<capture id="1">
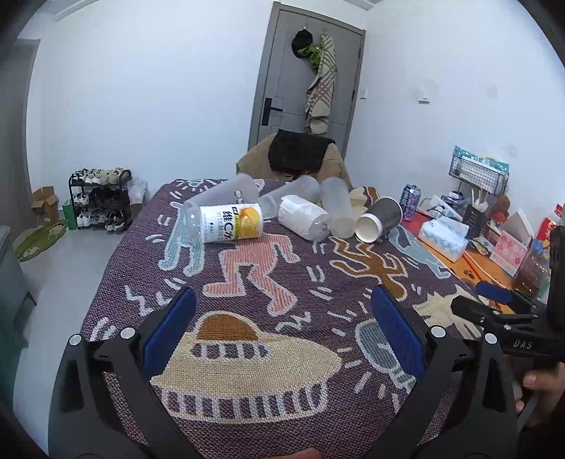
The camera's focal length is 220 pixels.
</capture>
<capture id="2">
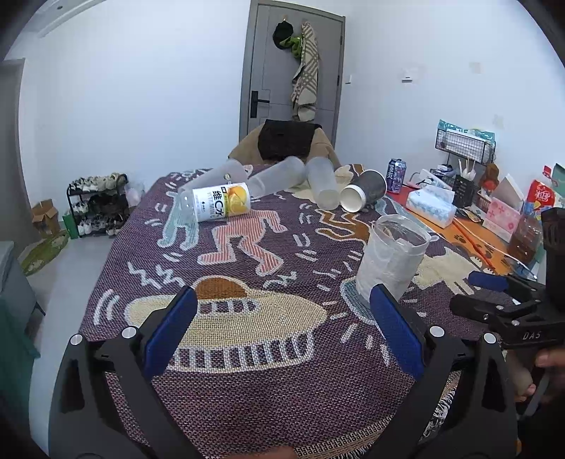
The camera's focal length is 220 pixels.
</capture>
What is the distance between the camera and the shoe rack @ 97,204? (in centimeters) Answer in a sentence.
From the look of it, the shoe rack @ 97,204 is 137.6 cm from the camera.
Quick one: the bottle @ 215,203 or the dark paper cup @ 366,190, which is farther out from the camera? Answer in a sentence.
Between the dark paper cup @ 366,190 and the bottle @ 215,203, the greater distance from the camera belongs to the dark paper cup.
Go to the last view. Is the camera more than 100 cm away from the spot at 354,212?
no
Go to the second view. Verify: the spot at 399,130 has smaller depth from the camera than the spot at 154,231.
no
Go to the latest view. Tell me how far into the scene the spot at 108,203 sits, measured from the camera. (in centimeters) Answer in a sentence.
Seen from the camera, the spot at 108,203 lies at a depth of 143.3 cm.
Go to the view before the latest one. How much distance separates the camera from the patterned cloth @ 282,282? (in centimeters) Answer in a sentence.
The patterned cloth @ 282,282 appears at a camera distance of 31.3 cm.
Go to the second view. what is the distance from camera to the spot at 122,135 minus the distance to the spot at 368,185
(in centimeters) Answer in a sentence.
The depth of the spot at 122,135 exceeds that of the spot at 368,185 by 87.4 cm.
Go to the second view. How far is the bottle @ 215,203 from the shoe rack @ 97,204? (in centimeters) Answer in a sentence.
Measured point to point, the bottle @ 215,203 and the shoe rack @ 97,204 are 180.0 cm apart.
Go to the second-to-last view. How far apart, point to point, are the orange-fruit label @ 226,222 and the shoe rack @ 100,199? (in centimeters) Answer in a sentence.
As the crow flies, the orange-fruit label @ 226,222 to the shoe rack @ 100,199 is 179.6 cm.
